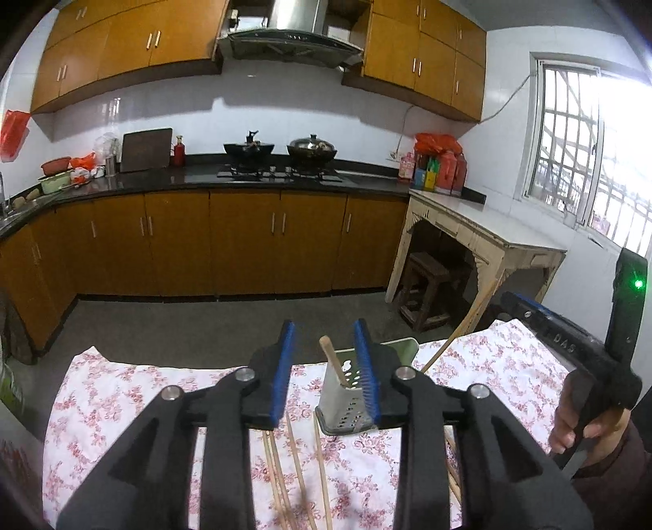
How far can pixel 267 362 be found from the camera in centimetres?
9.2

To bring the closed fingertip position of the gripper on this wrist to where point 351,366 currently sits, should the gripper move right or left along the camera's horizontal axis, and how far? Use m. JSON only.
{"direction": "right", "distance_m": 0.036}

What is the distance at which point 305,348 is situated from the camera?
1279mm

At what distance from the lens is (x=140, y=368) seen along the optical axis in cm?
34.2

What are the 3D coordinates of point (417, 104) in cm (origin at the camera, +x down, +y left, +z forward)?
(-133.7, -76.1, 165.1)

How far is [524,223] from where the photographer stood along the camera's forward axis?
1339 mm

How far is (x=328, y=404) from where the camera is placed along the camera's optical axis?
30.4cm

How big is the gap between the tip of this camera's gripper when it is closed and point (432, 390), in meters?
0.069

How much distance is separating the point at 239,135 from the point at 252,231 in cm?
77.8

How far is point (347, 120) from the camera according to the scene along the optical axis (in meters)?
1.675

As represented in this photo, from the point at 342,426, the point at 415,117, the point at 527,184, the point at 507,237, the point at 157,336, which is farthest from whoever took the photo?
the point at 415,117

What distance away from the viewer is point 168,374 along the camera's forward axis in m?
0.354

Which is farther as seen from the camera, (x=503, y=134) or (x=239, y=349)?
(x=503, y=134)

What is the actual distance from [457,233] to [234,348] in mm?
1253

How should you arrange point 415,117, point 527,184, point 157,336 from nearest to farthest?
point 157,336 → point 527,184 → point 415,117

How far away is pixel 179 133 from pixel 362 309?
1799 mm

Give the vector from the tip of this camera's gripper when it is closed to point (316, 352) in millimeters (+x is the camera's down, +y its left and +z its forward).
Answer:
(418, 44, 1133)

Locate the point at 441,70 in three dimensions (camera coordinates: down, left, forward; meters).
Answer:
(-1.433, -0.853, 1.267)

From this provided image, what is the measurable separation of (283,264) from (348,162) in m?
0.973

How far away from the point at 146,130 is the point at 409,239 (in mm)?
2021

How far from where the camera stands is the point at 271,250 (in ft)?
4.684

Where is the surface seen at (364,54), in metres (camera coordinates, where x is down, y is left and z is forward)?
(-1.331, -0.247, 1.141)

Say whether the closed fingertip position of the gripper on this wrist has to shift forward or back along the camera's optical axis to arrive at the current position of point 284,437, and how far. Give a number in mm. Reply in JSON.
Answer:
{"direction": "forward", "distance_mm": 178}

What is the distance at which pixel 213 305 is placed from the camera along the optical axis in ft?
4.792

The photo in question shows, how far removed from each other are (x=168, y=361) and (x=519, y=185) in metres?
2.486

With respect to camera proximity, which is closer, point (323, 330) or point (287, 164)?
point (323, 330)

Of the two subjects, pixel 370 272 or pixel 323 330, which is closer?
pixel 323 330
